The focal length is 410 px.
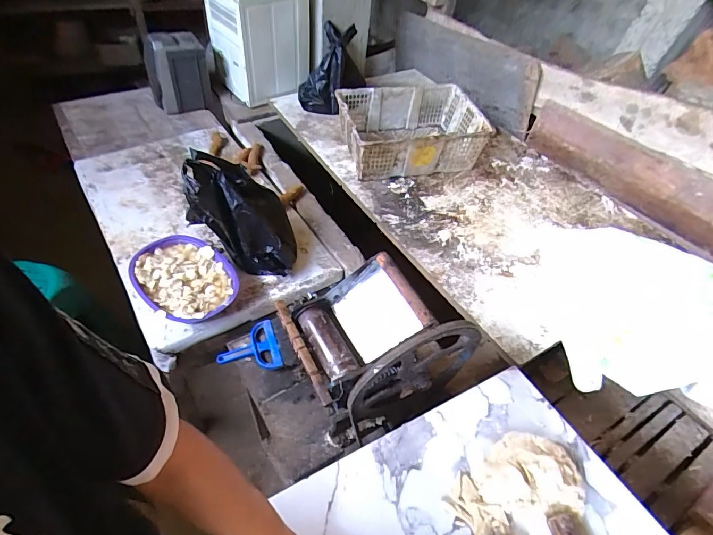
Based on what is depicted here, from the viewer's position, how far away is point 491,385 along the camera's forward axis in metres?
0.711

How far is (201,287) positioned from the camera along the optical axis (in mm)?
1009

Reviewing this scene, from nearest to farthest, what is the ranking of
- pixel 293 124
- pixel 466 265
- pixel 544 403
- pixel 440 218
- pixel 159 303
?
1. pixel 544 403
2. pixel 159 303
3. pixel 466 265
4. pixel 440 218
5. pixel 293 124

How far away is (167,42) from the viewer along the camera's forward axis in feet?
5.333

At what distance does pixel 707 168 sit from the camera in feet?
4.320

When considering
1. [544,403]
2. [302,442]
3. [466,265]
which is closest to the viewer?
[544,403]

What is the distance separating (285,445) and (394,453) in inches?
11.97

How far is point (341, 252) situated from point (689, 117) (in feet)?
3.715

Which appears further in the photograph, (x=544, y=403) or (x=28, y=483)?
(x=544, y=403)

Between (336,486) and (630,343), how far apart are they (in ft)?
2.627

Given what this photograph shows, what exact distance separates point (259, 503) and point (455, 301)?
2.641 ft

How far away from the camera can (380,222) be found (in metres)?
1.313

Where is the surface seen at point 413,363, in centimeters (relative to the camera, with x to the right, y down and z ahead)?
(9.5, 16.4, 70.1)

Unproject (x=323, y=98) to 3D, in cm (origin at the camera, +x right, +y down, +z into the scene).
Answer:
(-14.2, -69.1, 170.0)

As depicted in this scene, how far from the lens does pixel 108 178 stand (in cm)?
135.1

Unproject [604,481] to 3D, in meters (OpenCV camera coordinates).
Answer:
(0.369, 0.319, 0.622)

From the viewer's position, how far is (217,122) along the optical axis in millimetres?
1603

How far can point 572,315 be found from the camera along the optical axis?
3.568 feet

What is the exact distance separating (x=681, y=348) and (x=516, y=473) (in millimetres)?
648

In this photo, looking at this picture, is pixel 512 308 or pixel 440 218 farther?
pixel 440 218

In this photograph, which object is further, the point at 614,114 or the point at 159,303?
the point at 614,114

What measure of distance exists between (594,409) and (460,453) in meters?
0.692

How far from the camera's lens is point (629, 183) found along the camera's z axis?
144.2 centimetres
